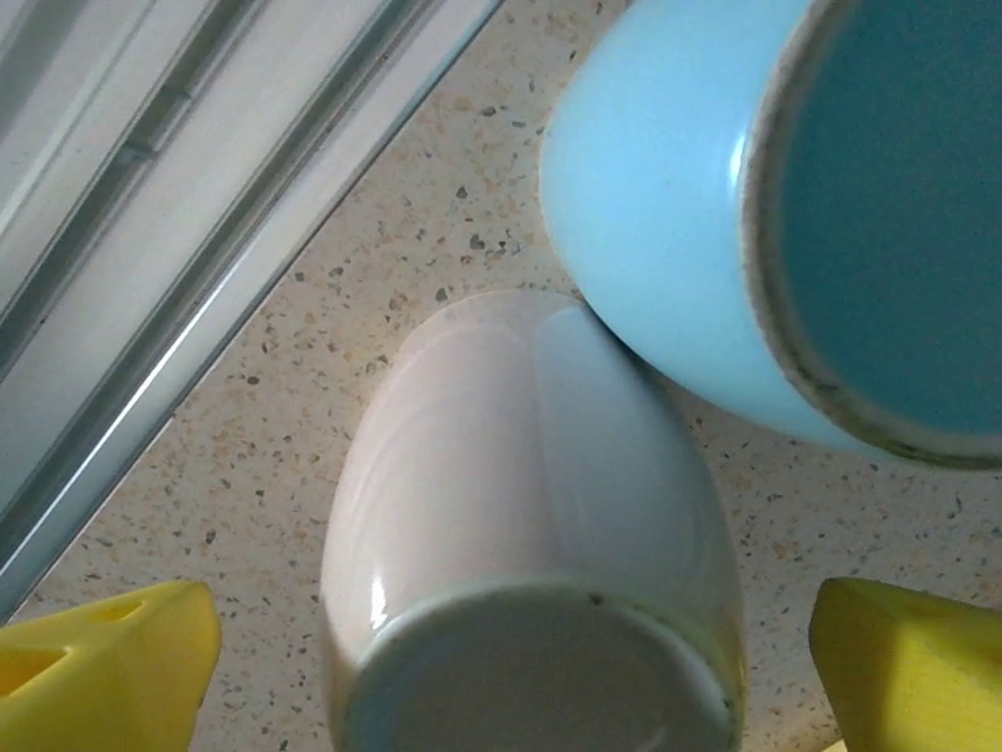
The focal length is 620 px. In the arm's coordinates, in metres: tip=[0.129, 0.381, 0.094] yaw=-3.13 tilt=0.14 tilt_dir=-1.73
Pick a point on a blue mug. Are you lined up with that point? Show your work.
Blue mug: at (771, 180)
Where the gripper would land: (512, 610)
Offset right in the picture ≈ 0.024 m
Offset up in the picture ≈ 0.062 m
Picture right, in the arm's axes = (cos(yaw), sin(yaw)) = (cos(-3.13), sin(-3.13)) = (-1.000, -0.012)
Picture up, in the arm's axes = (-sin(yaw), cos(yaw)) = (0.012, -1.000)
Move = offset right × picture right + offset up × picture up = 0.024 × (-1.000, -0.012) + 0.062 × (0.012, -1.000) = (-0.023, -0.062) m
New position = tip + move = (0.129, 0.381) + (-0.023, -0.062) = (0.106, 0.319) m
Length of the move = √((-0.023)² + (-0.062)²) = 0.066 m
Lined up (within 0.02 m)? 0.066 ≥ 0.02, so no
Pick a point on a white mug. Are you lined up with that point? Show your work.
White mug: at (529, 594)
Where the gripper would land: (512, 610)
Offset right in the picture ≈ 0.001 m
Offset up in the picture ≈ 0.017 m
Picture right, in the arm's axes = (cos(yaw), sin(yaw)) = (cos(-3.13), sin(-3.13)) = (-1.000, -0.012)
Picture up, in the arm's axes = (-sin(yaw), cos(yaw)) = (0.012, -1.000)
Move = offset right × picture right + offset up × picture up = 0.001 × (-1.000, -0.012) + 0.017 × (0.012, -1.000) = (-0.001, -0.017) m
New position = tip + move = (0.129, 0.381) + (-0.001, -0.017) = (0.128, 0.364) m
Length of the move = √((-0.001)² + (-0.017)²) = 0.017 m
Lined up (within 0.02 m)? 0.017 < 0.02, so yes
